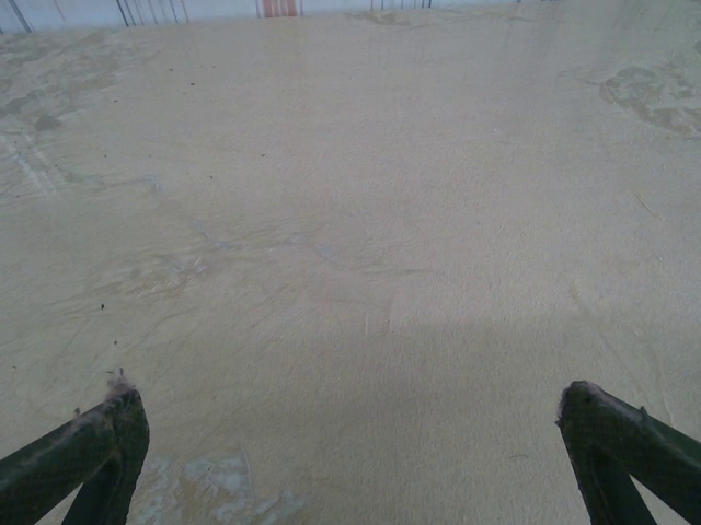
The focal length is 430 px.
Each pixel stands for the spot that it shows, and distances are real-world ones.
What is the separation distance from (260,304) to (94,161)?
0.147 metres

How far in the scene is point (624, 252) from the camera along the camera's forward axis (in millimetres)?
198

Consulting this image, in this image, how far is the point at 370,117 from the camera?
0.266m

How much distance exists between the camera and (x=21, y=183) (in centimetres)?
23.5

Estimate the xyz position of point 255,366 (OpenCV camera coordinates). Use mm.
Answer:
(-35, 42, 167)

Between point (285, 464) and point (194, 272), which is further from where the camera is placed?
point (194, 272)

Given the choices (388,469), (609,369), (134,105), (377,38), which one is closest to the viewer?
(388,469)

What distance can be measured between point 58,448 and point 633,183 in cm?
26.5

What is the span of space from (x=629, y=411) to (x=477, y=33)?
1.095 feet

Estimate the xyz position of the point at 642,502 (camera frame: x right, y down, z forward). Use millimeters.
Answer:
(54, 45, 78)

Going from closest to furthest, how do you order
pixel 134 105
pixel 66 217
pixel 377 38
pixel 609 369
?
pixel 609 369 < pixel 66 217 < pixel 134 105 < pixel 377 38

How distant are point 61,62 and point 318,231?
0.870 feet

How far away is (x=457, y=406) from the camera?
6.14 inches

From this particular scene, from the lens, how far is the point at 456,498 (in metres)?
0.138

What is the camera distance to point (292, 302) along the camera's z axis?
0.184m

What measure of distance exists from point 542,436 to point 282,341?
0.102 metres

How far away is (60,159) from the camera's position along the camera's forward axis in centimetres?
24.8

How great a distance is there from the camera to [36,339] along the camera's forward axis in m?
0.176

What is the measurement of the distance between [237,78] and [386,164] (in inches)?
5.42

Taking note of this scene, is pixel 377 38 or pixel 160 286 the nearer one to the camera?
pixel 160 286

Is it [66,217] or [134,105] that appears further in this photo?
[134,105]

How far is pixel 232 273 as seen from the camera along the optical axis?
194 mm

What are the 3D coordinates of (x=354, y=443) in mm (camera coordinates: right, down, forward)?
(3, 64, 149)
